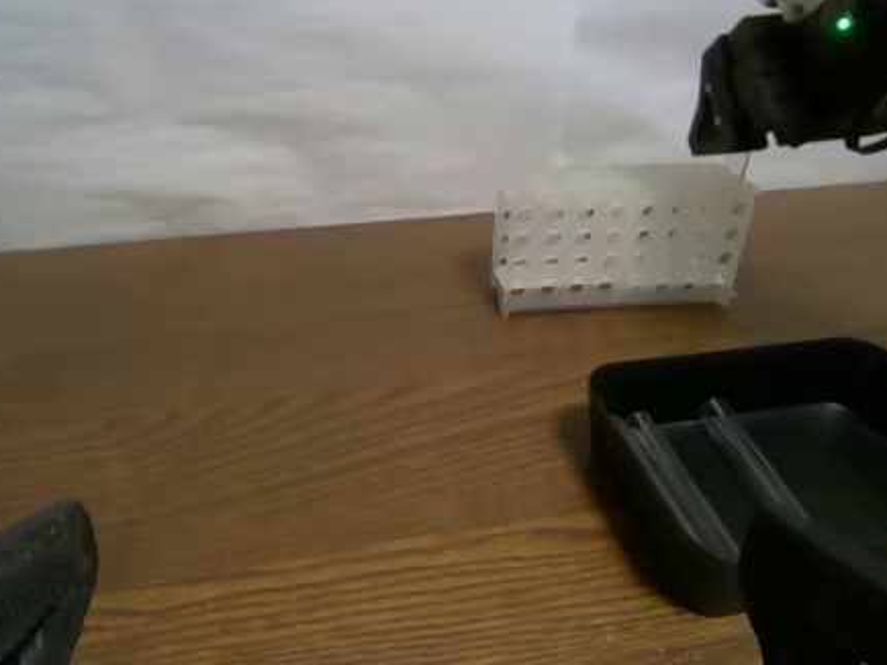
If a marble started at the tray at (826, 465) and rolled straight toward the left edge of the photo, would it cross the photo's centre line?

yes

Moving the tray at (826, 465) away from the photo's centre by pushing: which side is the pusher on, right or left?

left

